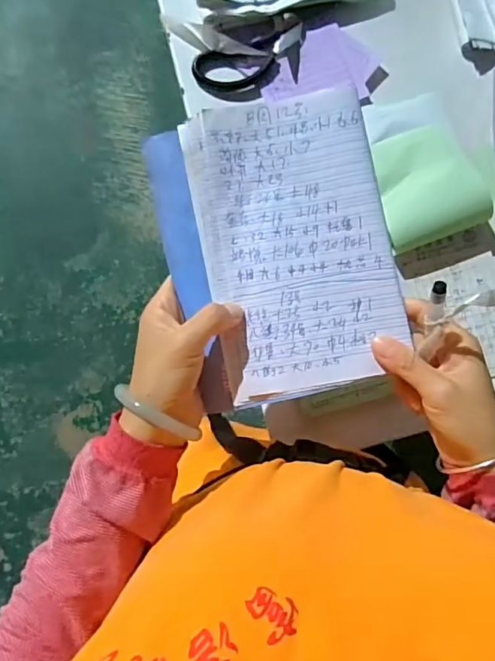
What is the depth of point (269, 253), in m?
0.338
